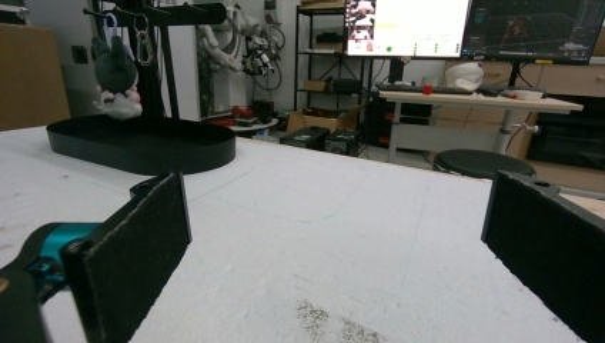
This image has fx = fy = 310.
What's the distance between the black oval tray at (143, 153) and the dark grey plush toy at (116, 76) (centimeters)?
19.7 centimeters

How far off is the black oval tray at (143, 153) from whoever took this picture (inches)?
13.7 inches

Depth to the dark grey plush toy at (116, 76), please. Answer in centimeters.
46.5 centimeters

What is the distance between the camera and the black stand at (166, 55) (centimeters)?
45.7 centimeters

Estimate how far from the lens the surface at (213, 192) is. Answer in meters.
0.322 meters

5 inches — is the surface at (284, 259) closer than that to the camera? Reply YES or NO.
NO

